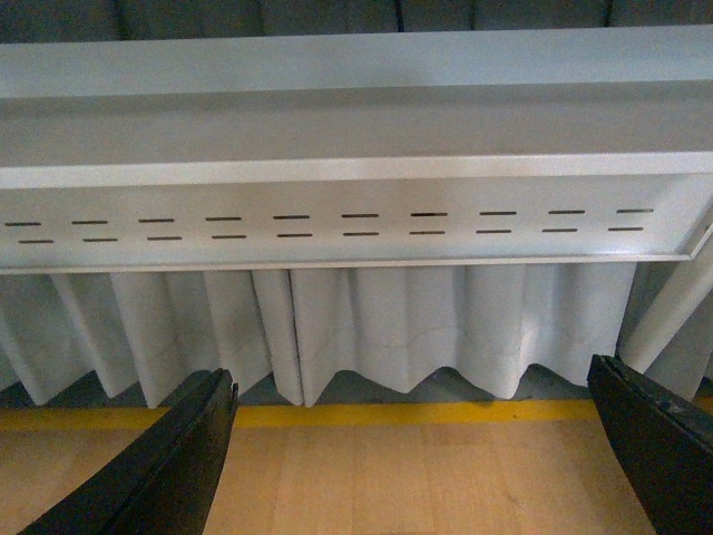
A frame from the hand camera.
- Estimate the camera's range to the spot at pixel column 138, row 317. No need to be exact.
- About 28 inches.
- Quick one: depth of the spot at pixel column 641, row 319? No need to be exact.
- About 28 inches.
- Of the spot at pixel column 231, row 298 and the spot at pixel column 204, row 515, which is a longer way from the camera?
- The spot at pixel column 231, row 298.
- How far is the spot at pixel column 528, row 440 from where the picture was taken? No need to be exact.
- About 29 inches.
